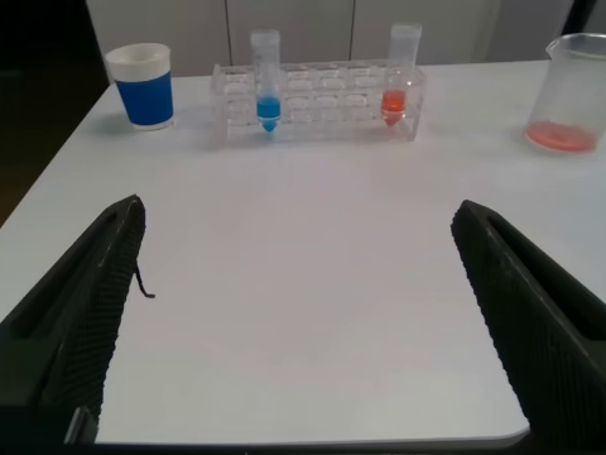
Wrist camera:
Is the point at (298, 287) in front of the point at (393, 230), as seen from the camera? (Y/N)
Y.
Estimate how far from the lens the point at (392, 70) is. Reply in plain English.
The depth is 18.4 inches.
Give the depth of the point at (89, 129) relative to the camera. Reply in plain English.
It's about 20.6 inches away.
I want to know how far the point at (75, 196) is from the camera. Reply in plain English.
About 16.1 inches from the camera.
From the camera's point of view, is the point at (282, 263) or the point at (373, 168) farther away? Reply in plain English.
the point at (373, 168)
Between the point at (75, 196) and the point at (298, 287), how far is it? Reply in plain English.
About 10.4 inches apart.
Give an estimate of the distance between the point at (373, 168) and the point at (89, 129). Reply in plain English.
They're about 14.8 inches apart.
